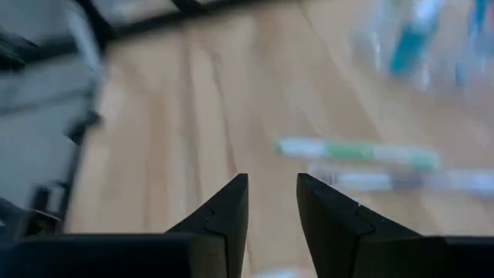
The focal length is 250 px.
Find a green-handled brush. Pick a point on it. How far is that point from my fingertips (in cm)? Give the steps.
Where the fingertips would meet: at (272, 182), depth ≈ 10.9 cm
Green-handled brush: at (355, 151), depth ≈ 30.8 cm
Forward = object depth - fingertip depth = 30.8 - 10.9 = 19.9 cm
Right of the fingertips ≈ 12.2 cm
Down from the fingertips ≈ -0.4 cm
Distance = sqrt(forward^2 + right^2 + down^2) = sqrt(19.9^2 + 12.2^2 + (-0.4)^2) = 23.3 cm
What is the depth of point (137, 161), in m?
0.361
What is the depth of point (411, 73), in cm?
36.5
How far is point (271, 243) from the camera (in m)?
0.263
